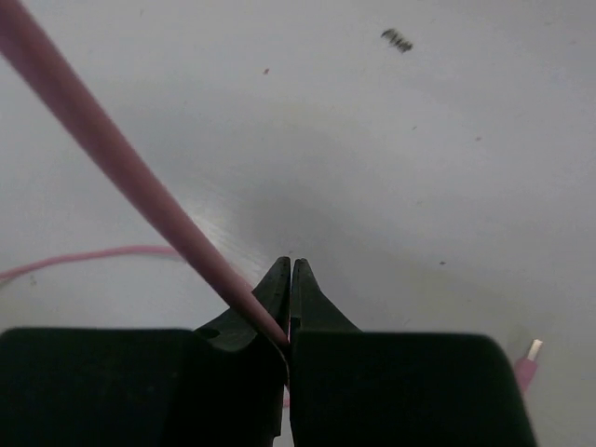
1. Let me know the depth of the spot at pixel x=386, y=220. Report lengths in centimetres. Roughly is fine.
25 cm
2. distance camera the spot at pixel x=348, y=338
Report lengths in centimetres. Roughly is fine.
3 cm
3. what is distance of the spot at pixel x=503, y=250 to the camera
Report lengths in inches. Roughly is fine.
9 in
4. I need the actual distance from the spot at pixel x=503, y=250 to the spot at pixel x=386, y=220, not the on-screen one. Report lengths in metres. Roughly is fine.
0.08 m
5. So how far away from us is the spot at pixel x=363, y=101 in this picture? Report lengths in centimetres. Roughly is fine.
28 cm
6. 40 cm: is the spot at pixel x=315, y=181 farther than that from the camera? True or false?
false
